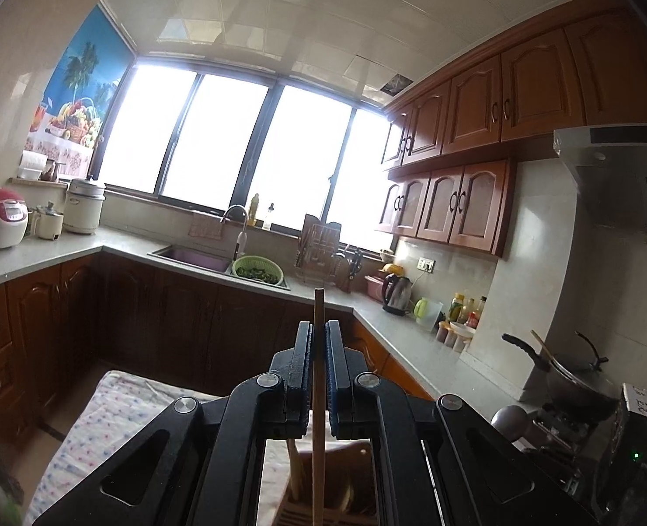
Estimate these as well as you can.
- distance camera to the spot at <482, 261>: 1.31 meters
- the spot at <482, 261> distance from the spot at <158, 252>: 1.83 meters
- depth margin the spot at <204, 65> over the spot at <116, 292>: 0.50 meters
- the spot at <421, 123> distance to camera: 1.45 meters
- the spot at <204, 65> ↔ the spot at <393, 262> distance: 2.35 meters
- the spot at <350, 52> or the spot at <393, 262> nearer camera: the spot at <350, 52>
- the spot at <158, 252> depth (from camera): 1.36 meters
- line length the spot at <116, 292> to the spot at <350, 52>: 1.99 meters
